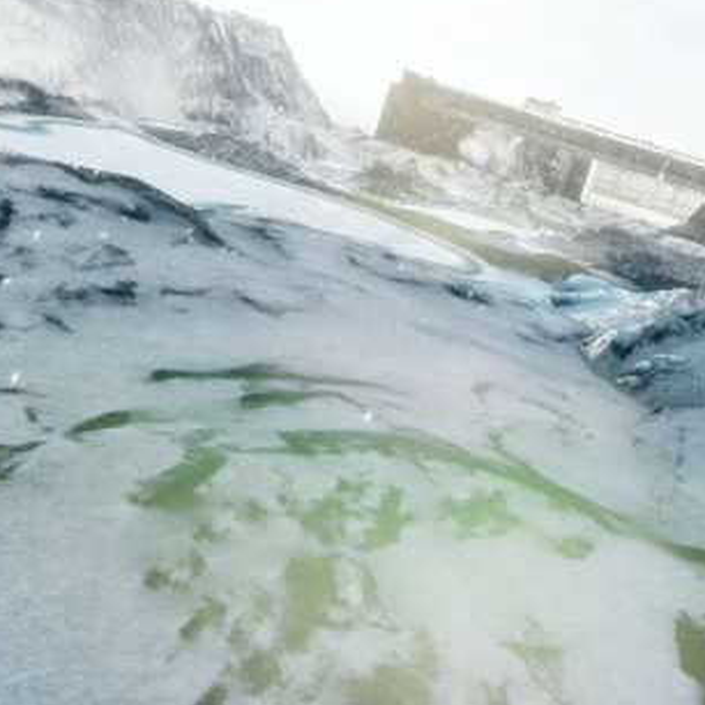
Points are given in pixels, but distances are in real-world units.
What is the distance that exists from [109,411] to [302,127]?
2987cm

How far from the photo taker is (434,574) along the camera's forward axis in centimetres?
526

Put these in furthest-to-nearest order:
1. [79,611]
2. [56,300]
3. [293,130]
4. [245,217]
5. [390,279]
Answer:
[293,130], [245,217], [390,279], [56,300], [79,611]

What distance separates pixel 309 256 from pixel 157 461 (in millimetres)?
9710

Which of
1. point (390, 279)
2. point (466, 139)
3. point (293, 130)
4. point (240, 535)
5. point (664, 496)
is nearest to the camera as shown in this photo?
point (240, 535)

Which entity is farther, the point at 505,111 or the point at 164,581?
the point at 505,111

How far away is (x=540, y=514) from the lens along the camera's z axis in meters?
6.33

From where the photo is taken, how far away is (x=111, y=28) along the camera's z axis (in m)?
32.6

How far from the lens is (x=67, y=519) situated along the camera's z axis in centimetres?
529

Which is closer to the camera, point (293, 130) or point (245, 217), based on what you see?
point (245, 217)

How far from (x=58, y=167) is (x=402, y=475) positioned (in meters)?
10.3

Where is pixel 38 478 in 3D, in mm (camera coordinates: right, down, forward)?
(-2168, 853, 5625)

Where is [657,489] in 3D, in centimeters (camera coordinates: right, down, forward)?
(356, 158, 831)

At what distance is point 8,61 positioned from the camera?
95.3ft

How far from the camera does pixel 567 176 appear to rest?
4339 centimetres

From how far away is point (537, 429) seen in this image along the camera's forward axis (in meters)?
8.95

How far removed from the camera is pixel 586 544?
6187mm

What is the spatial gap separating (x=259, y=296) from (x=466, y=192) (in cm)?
3082

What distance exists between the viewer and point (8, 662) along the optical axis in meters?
4.19

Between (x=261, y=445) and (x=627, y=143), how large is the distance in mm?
44307

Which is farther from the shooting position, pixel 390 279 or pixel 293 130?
pixel 293 130

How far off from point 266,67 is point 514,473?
35918mm

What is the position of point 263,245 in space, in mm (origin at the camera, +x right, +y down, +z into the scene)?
(-1752, -2258, 15417)
